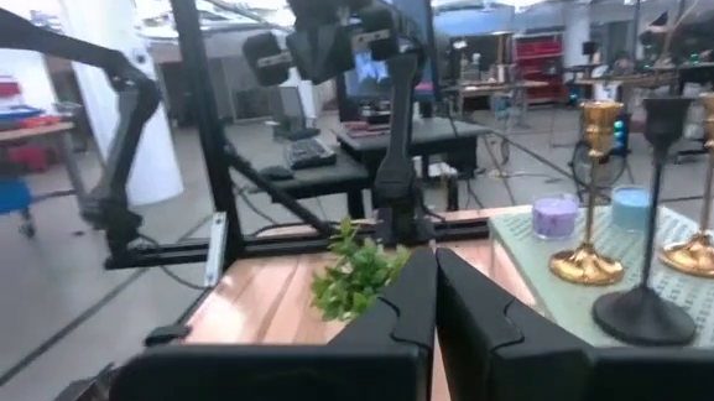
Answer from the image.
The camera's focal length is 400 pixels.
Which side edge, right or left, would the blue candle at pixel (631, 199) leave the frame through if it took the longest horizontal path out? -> left
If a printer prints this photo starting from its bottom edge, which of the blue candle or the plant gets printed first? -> the plant
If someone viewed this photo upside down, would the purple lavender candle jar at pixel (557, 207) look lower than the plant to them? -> yes
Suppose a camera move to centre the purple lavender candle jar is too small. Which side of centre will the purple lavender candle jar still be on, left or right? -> right
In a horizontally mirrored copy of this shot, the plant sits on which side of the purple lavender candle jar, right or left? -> right
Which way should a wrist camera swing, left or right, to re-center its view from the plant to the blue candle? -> right
